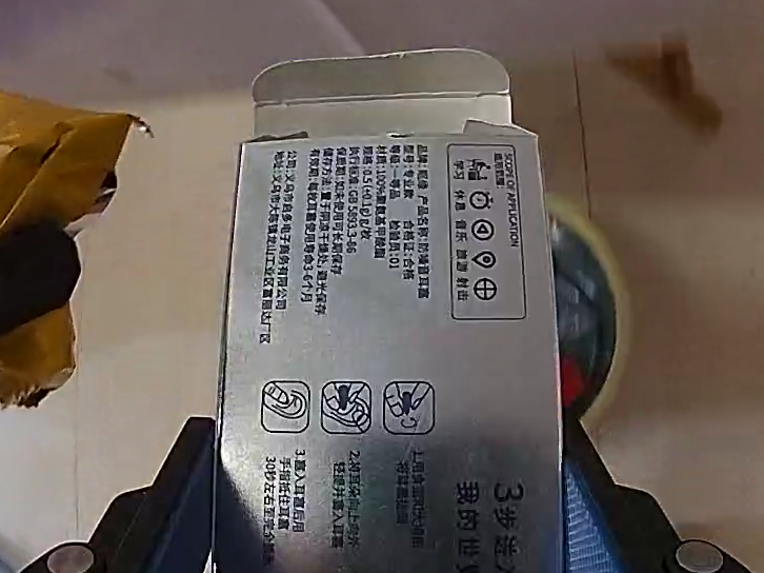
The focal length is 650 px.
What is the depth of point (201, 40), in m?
0.270
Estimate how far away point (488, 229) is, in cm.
13.1
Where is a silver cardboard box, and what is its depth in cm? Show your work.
Position in the image: (390, 438)
Endpoints: (221, 395), (558, 395)
Span in pixels = 558 − 221 = 337 px
Physical span ≈ 6.3 cm
Depth = focal length × physical span / span in pixels = 650 × 6.3 / 337 = 12.2 cm
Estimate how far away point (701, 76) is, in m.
0.664
